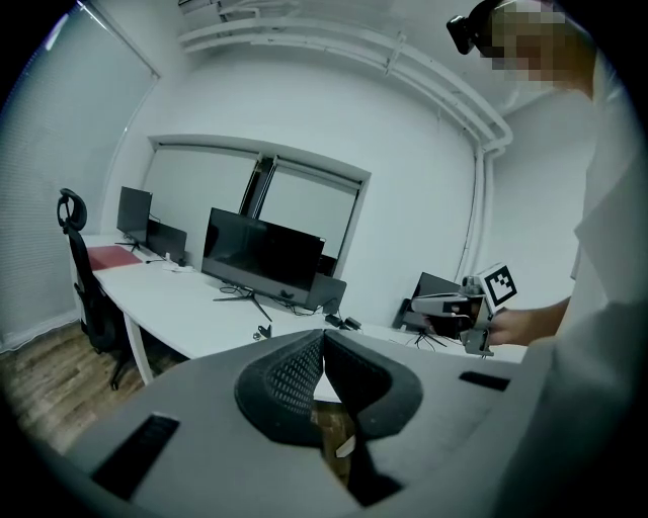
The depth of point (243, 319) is 64 centimeters.
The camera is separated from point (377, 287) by 105 centimeters.
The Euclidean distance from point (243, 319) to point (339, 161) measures 111 centimeters.
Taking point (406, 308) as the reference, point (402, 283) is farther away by 17 centimeters.
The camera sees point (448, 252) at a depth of 110 centimeters.
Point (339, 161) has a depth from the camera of 95 centimeters.
